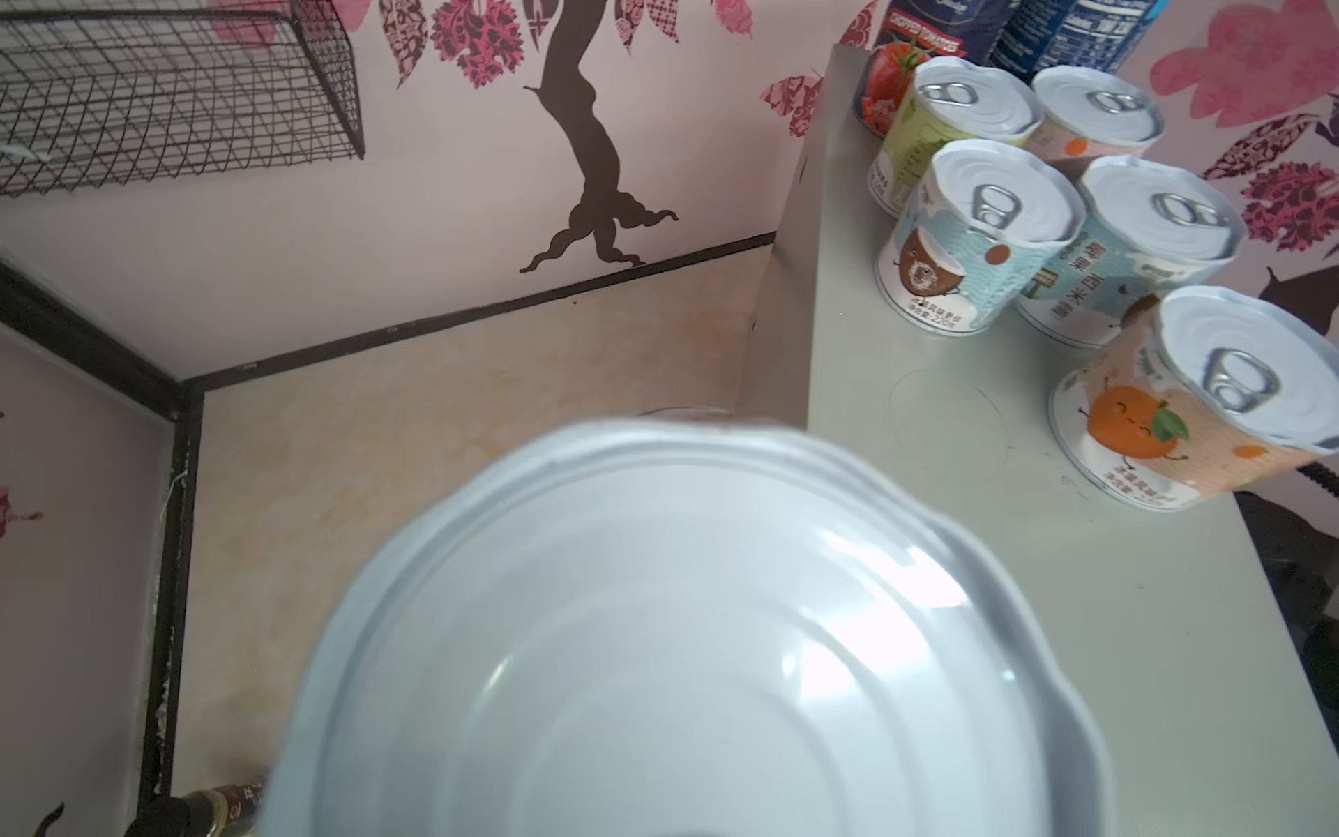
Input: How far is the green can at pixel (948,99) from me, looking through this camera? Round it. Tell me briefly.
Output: Somewhere near 0.27 m.
